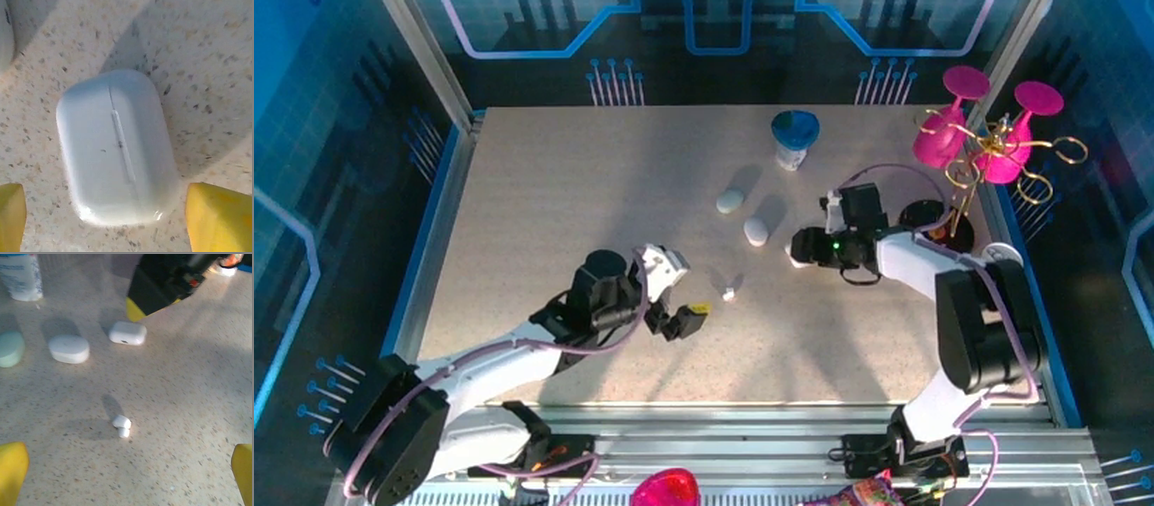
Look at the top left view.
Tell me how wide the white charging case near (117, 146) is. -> 0.042 m
